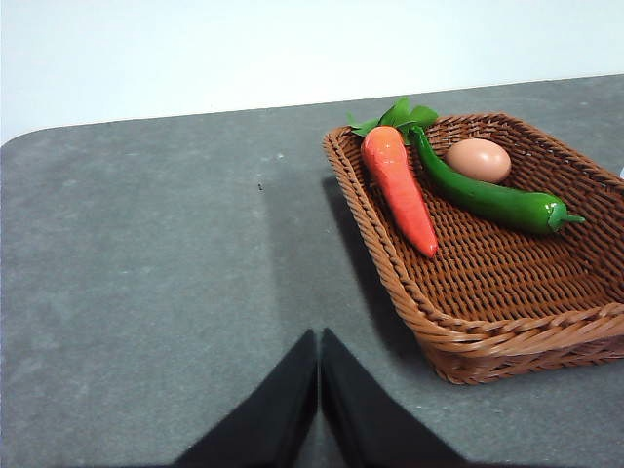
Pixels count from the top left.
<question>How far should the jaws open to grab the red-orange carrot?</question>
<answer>1.2 inches</answer>
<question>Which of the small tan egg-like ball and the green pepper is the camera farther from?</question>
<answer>the small tan egg-like ball</answer>
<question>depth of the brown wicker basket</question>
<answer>11.6 inches</answer>
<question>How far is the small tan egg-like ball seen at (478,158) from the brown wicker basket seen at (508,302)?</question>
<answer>6.4 inches</answer>
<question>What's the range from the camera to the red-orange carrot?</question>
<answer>15.2 inches</answer>
